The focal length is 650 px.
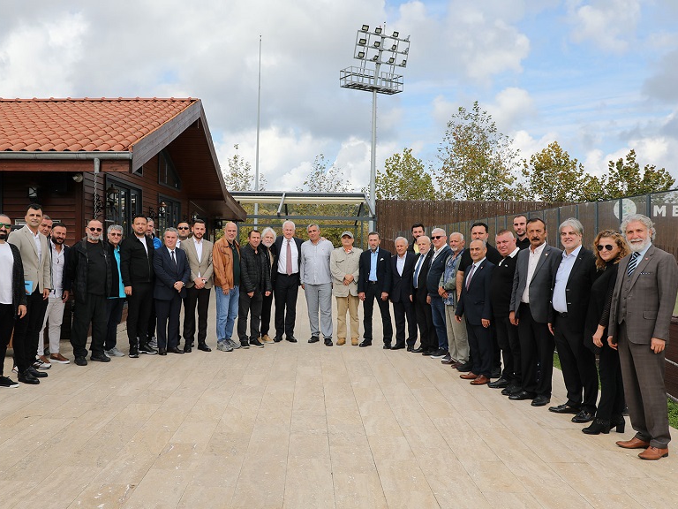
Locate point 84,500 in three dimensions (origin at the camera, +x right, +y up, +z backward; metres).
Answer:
(-1.35, -1.30, -3.39)

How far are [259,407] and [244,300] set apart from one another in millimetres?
3545

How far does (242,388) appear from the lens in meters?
6.24

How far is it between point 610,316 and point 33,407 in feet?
15.0

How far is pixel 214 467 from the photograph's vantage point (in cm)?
397

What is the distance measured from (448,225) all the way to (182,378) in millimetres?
12159

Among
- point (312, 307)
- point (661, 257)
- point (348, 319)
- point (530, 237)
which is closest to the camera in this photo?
point (661, 257)

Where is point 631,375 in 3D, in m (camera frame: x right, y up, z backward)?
(2.03, -0.84, -4.69)

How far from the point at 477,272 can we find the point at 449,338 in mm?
1276

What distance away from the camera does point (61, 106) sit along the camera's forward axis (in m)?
12.0

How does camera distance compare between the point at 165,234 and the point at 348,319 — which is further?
the point at 348,319

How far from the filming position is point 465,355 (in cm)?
759

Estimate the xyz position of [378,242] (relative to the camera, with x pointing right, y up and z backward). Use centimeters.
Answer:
(56, 17, -950)

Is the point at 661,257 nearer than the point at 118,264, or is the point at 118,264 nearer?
the point at 661,257

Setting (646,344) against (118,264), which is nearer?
(646,344)

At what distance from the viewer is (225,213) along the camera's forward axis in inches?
790

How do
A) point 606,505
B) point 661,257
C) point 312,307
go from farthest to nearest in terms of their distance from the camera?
point 312,307 → point 661,257 → point 606,505

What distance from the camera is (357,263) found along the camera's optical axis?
9.47m

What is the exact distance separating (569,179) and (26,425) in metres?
30.3

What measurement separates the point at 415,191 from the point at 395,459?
29262 millimetres

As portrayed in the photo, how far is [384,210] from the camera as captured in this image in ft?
86.9

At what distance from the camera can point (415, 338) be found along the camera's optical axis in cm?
909

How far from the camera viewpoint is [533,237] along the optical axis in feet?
19.6
